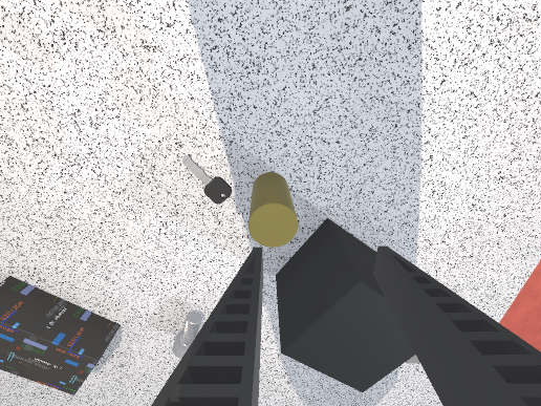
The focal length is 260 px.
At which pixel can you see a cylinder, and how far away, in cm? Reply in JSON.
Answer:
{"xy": [272, 211], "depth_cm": 15.3}

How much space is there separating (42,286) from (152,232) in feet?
0.45

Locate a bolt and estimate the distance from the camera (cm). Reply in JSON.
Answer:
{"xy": [187, 334], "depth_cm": 25.6}

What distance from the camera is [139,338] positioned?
283mm

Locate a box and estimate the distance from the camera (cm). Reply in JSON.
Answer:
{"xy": [339, 311], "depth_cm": 15.9}

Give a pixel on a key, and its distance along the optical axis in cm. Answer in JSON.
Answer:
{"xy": [210, 183], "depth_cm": 21.2}

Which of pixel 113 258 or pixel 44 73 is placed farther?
pixel 113 258

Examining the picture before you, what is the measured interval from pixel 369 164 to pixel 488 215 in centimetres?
12.6

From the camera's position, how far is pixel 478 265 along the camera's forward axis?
10.08 inches

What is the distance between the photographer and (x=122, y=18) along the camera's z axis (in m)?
0.17

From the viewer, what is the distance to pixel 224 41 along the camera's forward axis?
178 mm

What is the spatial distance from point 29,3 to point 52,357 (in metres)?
0.28

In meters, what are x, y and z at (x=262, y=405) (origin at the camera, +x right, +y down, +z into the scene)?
(-0.011, 0.277, 0.337)

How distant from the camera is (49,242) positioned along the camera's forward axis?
0.766 ft

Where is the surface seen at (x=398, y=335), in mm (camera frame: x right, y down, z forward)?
(86, 89, 169)

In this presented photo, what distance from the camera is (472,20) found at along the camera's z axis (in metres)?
0.18

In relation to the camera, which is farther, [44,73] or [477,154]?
[477,154]

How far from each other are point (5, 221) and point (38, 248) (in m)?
0.03

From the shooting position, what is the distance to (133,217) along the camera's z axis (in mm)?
226

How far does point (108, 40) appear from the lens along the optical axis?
176mm
